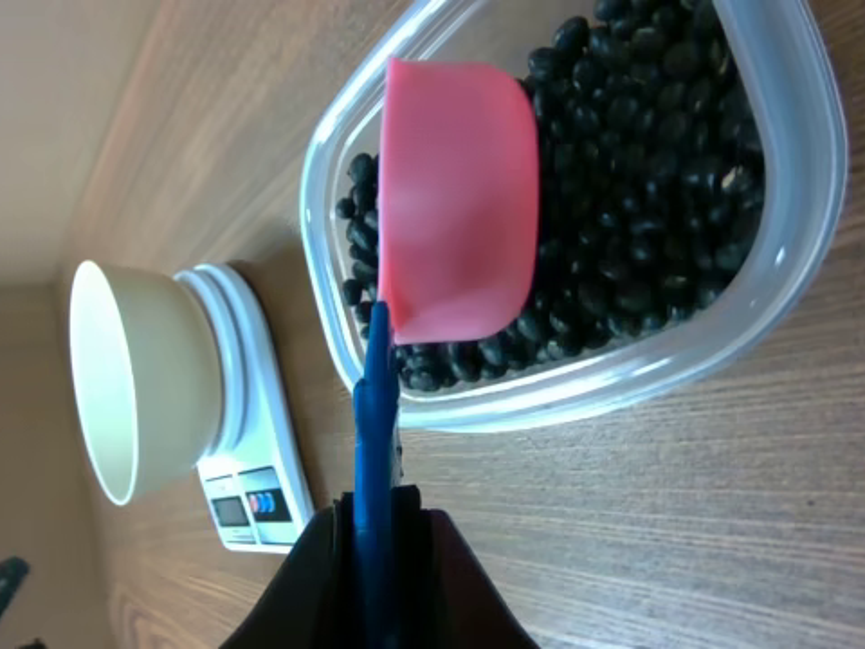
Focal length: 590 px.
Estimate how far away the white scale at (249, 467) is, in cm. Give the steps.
Actual size ~ 21.1 cm
Edge pixels: (200, 267), (271, 553)
Apparent size = sqrt((271 - 200)**2 + (553 - 267)**2) = 295 px
Depth = focal length * actual size / apparent size = 590 * 21.1 / 295 = 42.2 cm
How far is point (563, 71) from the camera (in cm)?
17.3
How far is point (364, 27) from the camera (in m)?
0.30
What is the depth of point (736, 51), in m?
0.11
